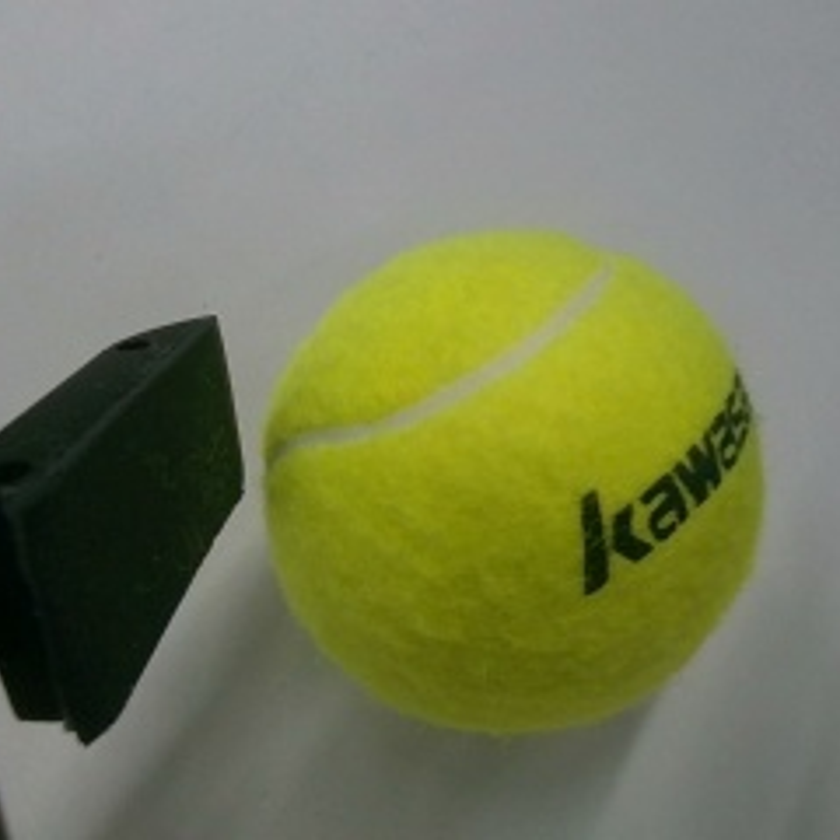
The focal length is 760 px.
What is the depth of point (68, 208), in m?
0.14
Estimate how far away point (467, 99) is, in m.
0.18
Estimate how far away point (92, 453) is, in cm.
6.7
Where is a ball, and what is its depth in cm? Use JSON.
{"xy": [512, 481], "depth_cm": 7.4}
